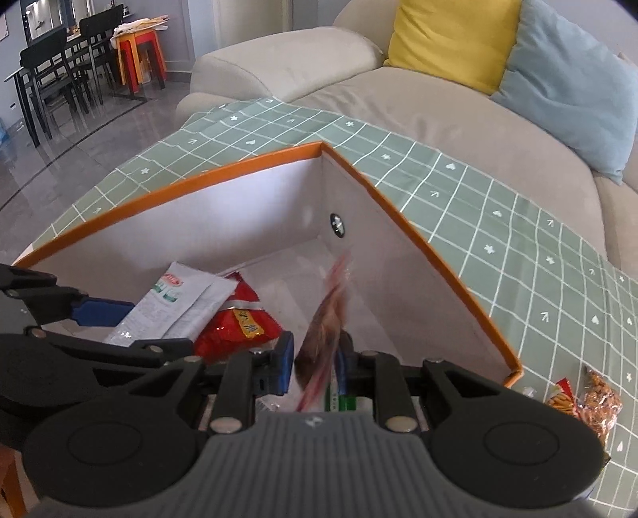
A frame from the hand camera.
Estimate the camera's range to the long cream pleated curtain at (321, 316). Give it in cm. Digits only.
can't see any long cream pleated curtain
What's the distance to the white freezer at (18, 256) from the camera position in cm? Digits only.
no white freezer in view
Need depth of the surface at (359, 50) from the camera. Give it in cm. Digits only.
74.8
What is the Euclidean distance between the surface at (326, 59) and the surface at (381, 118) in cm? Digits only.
34.5
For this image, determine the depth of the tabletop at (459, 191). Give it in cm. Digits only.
38.0
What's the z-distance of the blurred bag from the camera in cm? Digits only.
12.5
